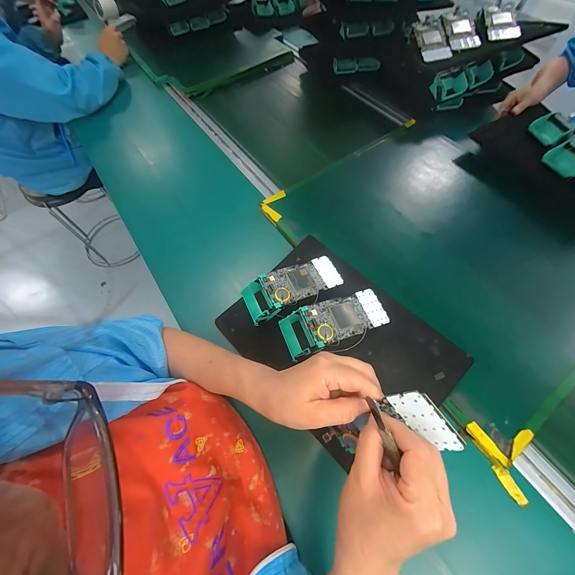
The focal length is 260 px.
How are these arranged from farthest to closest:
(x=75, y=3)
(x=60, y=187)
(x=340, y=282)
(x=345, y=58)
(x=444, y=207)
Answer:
1. (x=75, y=3)
2. (x=60, y=187)
3. (x=345, y=58)
4. (x=444, y=207)
5. (x=340, y=282)

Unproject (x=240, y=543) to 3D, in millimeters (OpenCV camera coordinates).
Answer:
(-44, 240, 246)

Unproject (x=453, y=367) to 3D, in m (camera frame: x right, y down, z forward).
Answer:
(0.249, 0.121, 0.392)

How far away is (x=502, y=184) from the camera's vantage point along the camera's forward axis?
599 millimetres

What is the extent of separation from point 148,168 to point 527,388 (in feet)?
4.160

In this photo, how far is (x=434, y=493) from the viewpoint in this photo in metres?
0.191

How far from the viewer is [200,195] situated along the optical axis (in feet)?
3.805

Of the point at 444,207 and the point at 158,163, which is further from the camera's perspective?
the point at 158,163

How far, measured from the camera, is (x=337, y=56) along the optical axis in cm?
84.5

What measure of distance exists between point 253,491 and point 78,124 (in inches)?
43.04

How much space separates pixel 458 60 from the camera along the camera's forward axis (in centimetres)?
64.5

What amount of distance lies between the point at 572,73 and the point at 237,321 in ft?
3.855

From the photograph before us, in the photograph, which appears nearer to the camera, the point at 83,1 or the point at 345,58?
the point at 345,58

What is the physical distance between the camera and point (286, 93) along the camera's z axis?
0.970 m

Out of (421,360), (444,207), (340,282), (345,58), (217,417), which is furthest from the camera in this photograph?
(345,58)

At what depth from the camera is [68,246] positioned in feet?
4.149

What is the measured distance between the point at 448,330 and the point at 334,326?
19.5 centimetres

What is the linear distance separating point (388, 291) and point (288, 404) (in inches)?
11.77

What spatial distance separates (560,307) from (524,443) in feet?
0.998

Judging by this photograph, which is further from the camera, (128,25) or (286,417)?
(128,25)

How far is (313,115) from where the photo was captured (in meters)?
1.037

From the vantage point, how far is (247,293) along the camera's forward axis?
470 mm

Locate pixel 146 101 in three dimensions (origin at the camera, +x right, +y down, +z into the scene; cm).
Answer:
(-44.4, -58.5, 82.3)
